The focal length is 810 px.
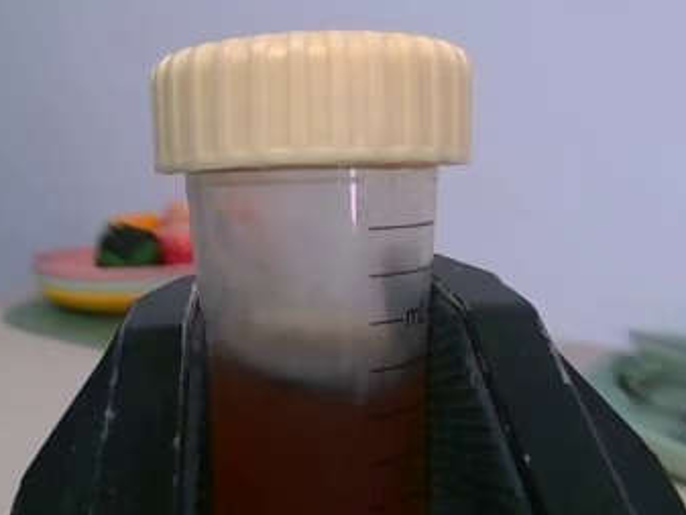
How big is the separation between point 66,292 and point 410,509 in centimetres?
63.6

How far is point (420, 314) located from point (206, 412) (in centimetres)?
2.4

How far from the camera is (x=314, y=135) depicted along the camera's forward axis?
0.071 metres

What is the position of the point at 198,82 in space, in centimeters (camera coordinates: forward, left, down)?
(7.3, 1.3, -1.6)

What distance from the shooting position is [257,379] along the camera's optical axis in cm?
8.0

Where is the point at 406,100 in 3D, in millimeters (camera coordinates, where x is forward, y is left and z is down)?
(74, -5, -14)

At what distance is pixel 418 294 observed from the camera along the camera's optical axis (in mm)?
83

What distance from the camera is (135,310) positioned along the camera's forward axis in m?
0.079

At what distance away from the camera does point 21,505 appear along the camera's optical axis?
60 millimetres

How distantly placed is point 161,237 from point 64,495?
690 millimetres

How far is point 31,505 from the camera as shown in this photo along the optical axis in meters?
0.060

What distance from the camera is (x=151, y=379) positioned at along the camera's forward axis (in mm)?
68

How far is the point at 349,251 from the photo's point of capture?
77 millimetres

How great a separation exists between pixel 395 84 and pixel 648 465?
3.7 cm

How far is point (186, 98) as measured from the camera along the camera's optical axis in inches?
2.91

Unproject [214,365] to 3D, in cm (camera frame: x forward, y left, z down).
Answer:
(8.2, 1.3, 1.1)
